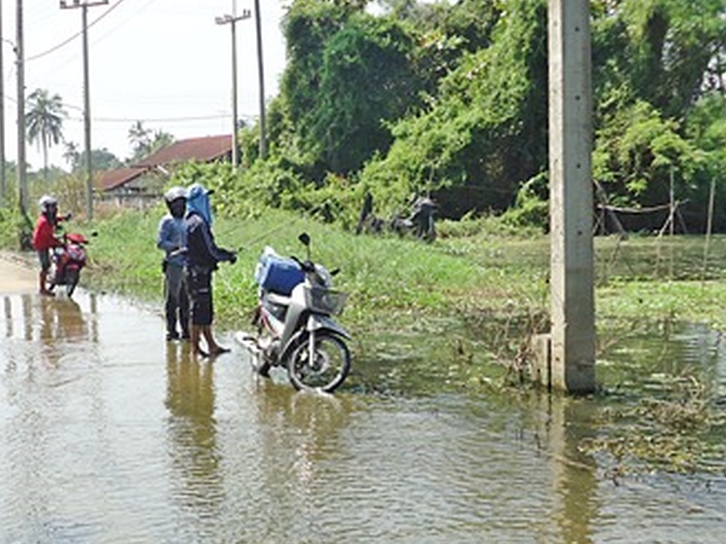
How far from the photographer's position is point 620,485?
7.28 m

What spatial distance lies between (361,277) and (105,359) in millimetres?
6801

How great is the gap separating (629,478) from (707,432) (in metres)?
1.54

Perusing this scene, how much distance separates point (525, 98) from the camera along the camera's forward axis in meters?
40.3

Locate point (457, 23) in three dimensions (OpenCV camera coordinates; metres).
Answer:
(3.85, -10.59, 50.48)

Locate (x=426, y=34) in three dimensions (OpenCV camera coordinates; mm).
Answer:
(2580, -10269, 50962)

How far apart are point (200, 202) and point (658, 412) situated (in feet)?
17.3

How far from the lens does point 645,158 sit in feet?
126

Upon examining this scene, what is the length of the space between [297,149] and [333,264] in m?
30.9

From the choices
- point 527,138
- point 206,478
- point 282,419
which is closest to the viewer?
point 206,478

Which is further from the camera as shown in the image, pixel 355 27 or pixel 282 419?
pixel 355 27

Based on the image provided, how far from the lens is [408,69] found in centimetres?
4951

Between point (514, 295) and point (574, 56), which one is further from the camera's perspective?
point (514, 295)

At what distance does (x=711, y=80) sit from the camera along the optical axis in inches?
1915

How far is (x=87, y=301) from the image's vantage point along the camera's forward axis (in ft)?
63.4

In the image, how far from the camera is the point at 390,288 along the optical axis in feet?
59.6

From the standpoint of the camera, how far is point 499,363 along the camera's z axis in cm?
1178

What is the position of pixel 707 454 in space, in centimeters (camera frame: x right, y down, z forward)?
(229, 125, 806)

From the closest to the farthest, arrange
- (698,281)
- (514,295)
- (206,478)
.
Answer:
(206,478) < (514,295) < (698,281)

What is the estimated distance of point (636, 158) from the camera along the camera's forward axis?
38.4 m

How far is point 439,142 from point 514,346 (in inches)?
1217

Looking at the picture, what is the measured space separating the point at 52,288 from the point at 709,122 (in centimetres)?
3015
